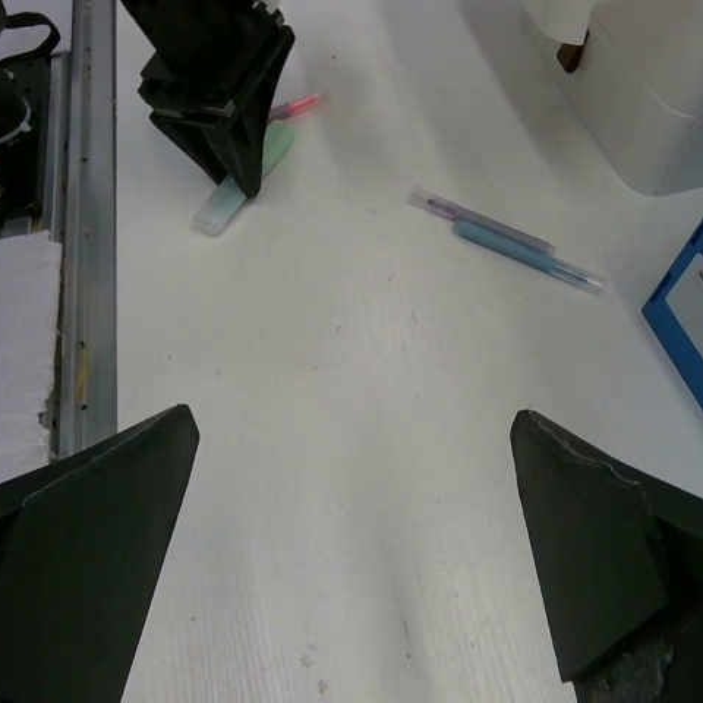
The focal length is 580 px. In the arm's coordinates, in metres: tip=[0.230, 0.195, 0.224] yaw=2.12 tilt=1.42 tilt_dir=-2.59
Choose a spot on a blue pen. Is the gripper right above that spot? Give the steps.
Blue pen: at (504, 245)
Where the gripper would land: (365, 570)
Error right in the image ≈ 0.100 m
Error up in the image ≈ 0.228 m
Image right, in the arm's axes = (cos(yaw), sin(yaw)) = (cos(2.12), sin(2.12)) = (-0.522, 0.853)
Image up, in the arm's axes = (-sin(yaw), cos(yaw)) = (-0.853, -0.522)
Move = error right · image right + error up · image up = 0.100 · (-0.522, 0.853) + 0.228 · (-0.853, -0.522) = (-0.247, -0.034) m
Goal = tip + move = (0.230, 0.195) + (-0.247, -0.034) = (-0.017, 0.161) m
Length of the move = √((-0.247)² + (-0.034)²) = 0.249 m
Lined up (within 0.02 m)? 0.249 ≥ 0.02, so no
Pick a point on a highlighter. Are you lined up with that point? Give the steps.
Highlighter: at (223, 208)
Where the gripper would land: (365, 570)
Error right in the image ≈ -0.116 m
Error up in the image ≈ 0.269 m
Image right, in the arm's axes = (cos(yaw), sin(yaw)) = (cos(2.12), sin(2.12)) = (-0.522, 0.853)
Image up, in the arm's axes = (-sin(yaw), cos(yaw)) = (-0.853, -0.522)
Move = error right · image right + error up · image up = -0.116 · (-0.522, 0.853) + 0.269 · (-0.853, -0.522) = (-0.169, -0.239) m
Goal = tip + move = (0.230, 0.195) + (-0.169, -0.239) = (0.061, -0.044) m
Length of the move = √((-0.169)² + (-0.239)²) = 0.293 m
Lined up (within 0.02 m)? 0.293 ≥ 0.02, so no
